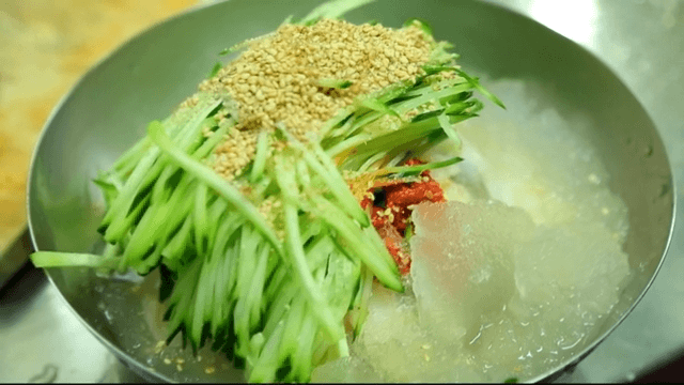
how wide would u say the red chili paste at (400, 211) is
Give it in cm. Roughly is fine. Best guess: 3 cm.
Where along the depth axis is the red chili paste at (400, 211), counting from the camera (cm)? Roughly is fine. I'd say 24 cm.
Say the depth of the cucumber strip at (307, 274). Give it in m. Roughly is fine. 0.21 m, roughly.
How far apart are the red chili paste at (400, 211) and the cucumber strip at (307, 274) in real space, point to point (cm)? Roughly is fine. About 4 cm, straight-line.
